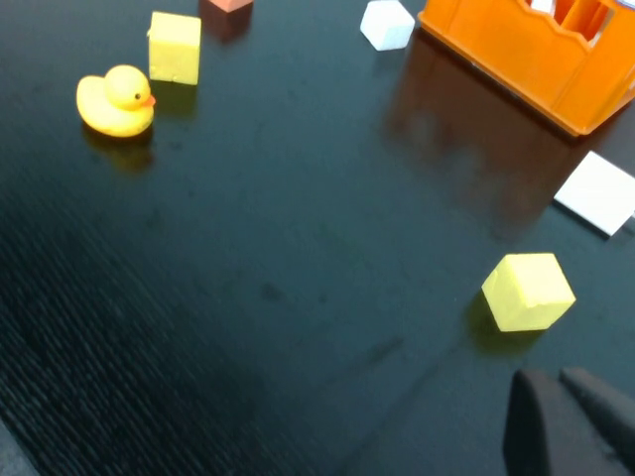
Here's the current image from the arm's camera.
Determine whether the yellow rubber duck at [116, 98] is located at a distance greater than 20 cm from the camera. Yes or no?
yes
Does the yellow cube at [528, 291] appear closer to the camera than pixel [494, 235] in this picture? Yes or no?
yes
